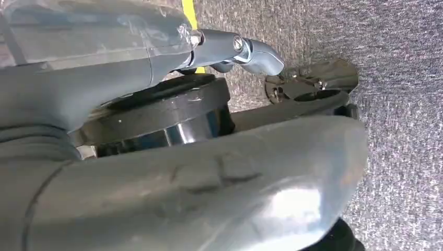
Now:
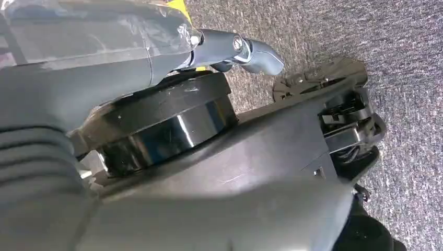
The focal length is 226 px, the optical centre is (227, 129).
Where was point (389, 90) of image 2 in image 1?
[376, 97]
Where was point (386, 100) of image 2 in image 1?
[371, 106]
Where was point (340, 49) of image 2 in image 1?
[337, 50]
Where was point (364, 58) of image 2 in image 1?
[358, 63]
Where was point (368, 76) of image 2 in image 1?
[359, 80]
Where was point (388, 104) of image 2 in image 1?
[372, 110]
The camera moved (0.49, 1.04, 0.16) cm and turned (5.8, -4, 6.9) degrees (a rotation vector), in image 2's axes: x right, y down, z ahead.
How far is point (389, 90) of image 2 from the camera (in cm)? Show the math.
Same point in image 1: (376, 97)
Lens distortion: small
Corrected for the turn = (376, 97) rotated by (-5.8, 4, -6.9) degrees = (394, 100)
Shift in y = 100 - 90 = 10 px
Pixels from centre = 100 - 129 = -29 px
Depth = (focal length * move down - pixels from centre * move ahead) / shift = (226 * 1.04 - (-29) * 0.16) / 10 = (235.04 - (-4.64)) / 10 = 239.68 / 10 = 24.0 cm
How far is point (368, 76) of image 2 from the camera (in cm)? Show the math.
Same point in image 1: (359, 80)
Lens distortion: small
Corrected for the turn = (359, 80) rotated by (-5.8, 4, -6.9) degrees = (372, 85)
Shift in y = 85 - 76 = 9 px, too small to triangulate
Depth ≈ 25.4 cm
